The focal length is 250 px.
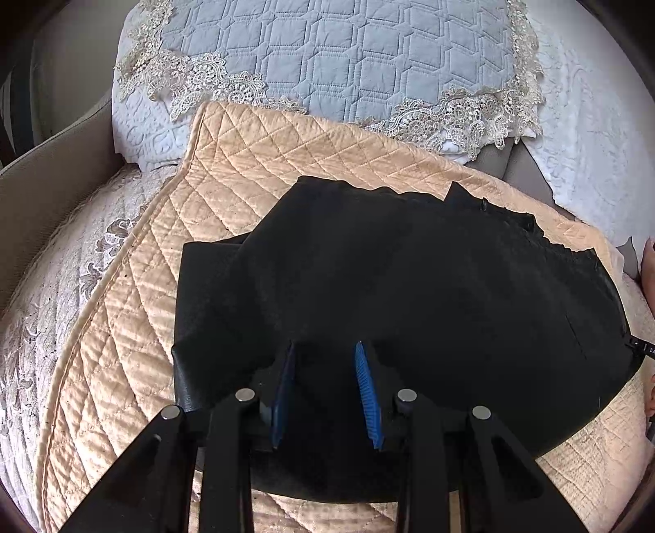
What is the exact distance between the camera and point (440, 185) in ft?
1.04

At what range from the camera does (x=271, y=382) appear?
86mm

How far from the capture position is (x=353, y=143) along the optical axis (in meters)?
0.28

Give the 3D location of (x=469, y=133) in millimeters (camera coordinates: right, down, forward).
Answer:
(211, -214, 274)

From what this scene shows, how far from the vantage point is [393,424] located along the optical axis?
0.07 metres

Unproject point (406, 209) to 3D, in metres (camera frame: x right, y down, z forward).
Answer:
(0.069, -0.060, 0.196)

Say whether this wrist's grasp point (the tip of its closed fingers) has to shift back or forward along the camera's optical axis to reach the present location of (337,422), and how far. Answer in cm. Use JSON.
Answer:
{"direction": "back", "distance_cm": 3.0}

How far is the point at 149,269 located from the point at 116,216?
0.423 feet

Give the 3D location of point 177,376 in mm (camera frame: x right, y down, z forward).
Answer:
(-74, 48, 105)

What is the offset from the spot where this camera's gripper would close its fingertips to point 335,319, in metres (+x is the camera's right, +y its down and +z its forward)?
(0.007, -0.015, 0.003)

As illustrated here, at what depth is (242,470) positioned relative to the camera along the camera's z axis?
0.05 meters

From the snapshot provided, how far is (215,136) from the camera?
0.24 metres

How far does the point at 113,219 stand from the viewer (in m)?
0.20

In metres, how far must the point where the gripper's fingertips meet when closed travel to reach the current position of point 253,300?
0.05

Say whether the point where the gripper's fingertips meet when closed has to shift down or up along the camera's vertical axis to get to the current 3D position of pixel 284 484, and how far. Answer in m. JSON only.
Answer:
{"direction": "down", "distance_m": 0.054}

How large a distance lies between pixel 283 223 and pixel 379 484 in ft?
0.54

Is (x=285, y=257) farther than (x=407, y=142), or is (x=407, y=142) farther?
(x=407, y=142)

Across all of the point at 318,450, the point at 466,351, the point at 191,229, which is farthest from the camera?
the point at 191,229

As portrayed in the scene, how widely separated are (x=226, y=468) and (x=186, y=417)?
0.03m

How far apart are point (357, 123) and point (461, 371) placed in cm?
30.8

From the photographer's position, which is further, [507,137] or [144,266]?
[507,137]

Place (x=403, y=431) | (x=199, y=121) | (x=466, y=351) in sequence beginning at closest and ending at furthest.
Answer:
(x=403, y=431) → (x=466, y=351) → (x=199, y=121)

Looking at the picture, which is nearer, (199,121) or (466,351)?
(466,351)

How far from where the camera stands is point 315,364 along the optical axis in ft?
0.39

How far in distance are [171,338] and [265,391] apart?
0.278 ft

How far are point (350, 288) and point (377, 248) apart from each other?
0.125ft

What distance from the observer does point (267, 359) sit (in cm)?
11.7
